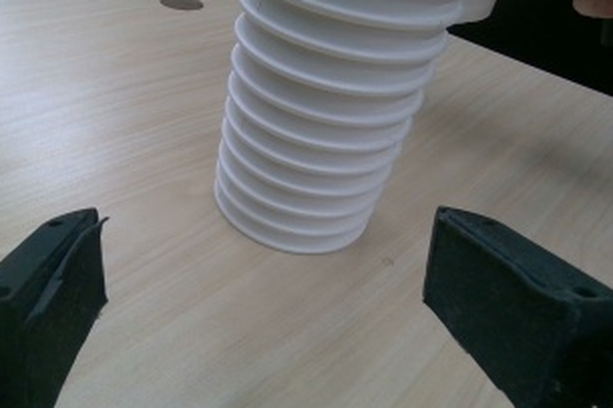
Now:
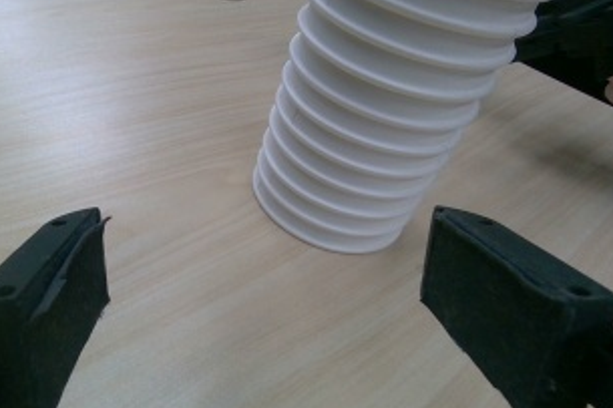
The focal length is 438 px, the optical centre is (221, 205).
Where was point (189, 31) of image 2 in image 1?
[148, 45]
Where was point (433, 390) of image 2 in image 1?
[403, 384]
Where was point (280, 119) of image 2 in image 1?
[231, 128]
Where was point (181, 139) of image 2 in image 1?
[142, 155]
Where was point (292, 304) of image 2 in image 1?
[258, 311]
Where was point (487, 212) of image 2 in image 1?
[452, 198]
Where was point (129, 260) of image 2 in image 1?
hidden
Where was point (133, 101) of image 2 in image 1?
[92, 121]
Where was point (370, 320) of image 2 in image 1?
[338, 319]
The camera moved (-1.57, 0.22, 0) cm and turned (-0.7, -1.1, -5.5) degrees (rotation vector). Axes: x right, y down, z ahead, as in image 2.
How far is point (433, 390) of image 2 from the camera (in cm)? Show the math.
In image 1: (403, 384)
Lens distortion: small
Corrected for the turn = (403, 384) rotated by (0.7, 1.1, 5.5) degrees = (394, 396)
Parallax in x = 394 − 433 = -39 px
Pixels from centre = 394 − 221 = 173 px
Depth = (focal length × move right − pixels from centre × move ahead) / parallax = (438 × (-1.57) − 173 × 0) / (-39) = (-687.66 − 0) / (-39) = -687.66 / (-39) = 17.6 cm
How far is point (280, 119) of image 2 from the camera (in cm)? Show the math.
In image 1: (231, 128)
Lens distortion: small
Corrected for the turn = (231, 128) rotated by (0.7, 1.1, 5.5) degrees = (247, 124)
Parallax in x = 247 − 280 = -33 px
Pixels from centre = 247 − 221 = 26 px
Depth = (focal length × move right − pixels from centre × move ahead) / parallax = (438 × (-1.57) − 26 × 0) / (-33) = (-687.66 − 0) / (-33) = -687.66 / (-33) = 20.8 cm
